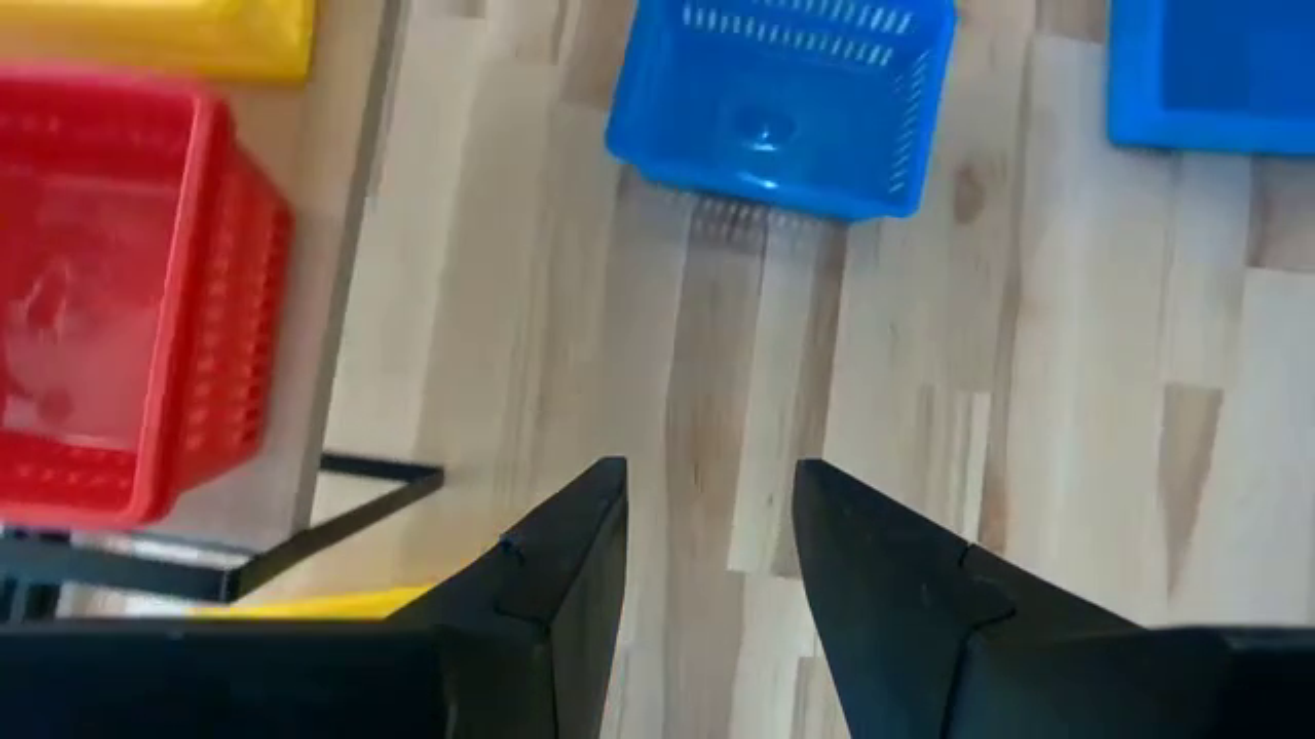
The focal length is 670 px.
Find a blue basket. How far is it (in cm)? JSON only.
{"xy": [777, 91], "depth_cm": 38.2}
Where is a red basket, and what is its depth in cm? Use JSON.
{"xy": [144, 208], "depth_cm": 22.8}
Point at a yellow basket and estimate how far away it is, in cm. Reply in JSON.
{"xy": [239, 40], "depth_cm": 21.3}
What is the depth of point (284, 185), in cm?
22.6
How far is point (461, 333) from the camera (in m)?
0.374
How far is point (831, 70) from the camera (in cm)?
38.2
